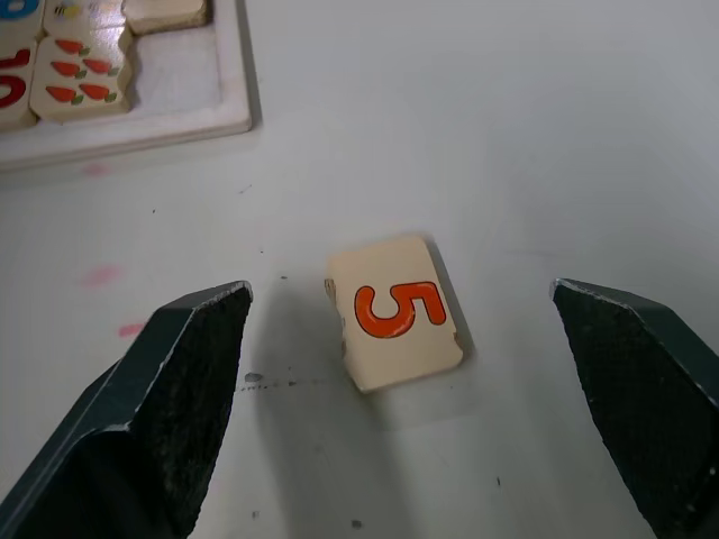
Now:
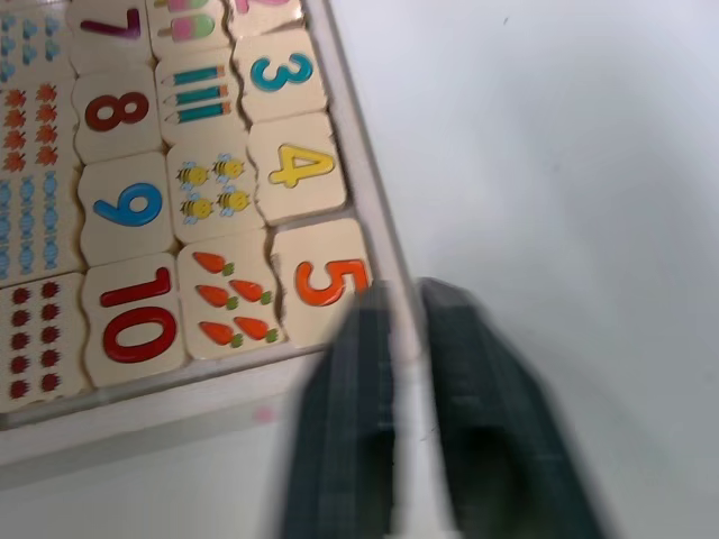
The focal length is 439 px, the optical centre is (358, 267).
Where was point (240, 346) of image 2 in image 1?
[80, 103]
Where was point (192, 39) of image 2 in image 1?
out of view
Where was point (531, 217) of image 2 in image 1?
[366, 24]
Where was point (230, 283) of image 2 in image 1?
[83, 61]
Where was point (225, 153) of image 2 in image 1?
out of view
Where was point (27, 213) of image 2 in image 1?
out of view
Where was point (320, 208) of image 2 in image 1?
[177, 12]
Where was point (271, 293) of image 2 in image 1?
[118, 69]
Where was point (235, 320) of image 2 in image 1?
[80, 86]
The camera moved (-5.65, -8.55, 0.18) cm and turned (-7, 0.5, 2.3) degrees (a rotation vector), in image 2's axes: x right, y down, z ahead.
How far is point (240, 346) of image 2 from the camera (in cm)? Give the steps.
Same point in image 1: (80, 103)
Lens distortion: small
Without the rotation = (80, 103) rotated by (7, -0.5, -2.3) degrees = (51, 50)
Parallax in y = 50 - 346 = -296 px
Pixels from centre = 50 - 267 = -217 px
Depth = (focal length × move down - pixels from centre × move ahead) / parallax = (439 × (-8.55) - (-217) × 0.18) / (-296) = (-3753.45 - (-39.06)) / (-296) = -3714.39 / (-296) = 12.5 cm
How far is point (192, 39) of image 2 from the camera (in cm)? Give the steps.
Same point in image 1: out of view, so can't triangulate
Depth by eye ≈ 15.6 cm
